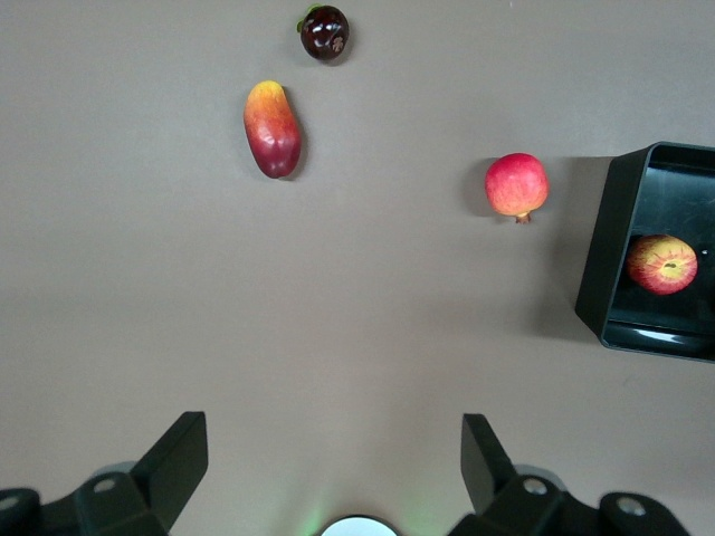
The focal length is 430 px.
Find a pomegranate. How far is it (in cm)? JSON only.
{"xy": [515, 181], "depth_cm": 51.5}
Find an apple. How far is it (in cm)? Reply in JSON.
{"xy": [661, 262], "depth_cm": 52.7}
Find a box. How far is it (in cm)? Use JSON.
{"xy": [659, 190], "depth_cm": 57.1}
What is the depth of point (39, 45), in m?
0.594
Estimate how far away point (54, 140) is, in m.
0.620
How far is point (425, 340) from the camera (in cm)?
64.0
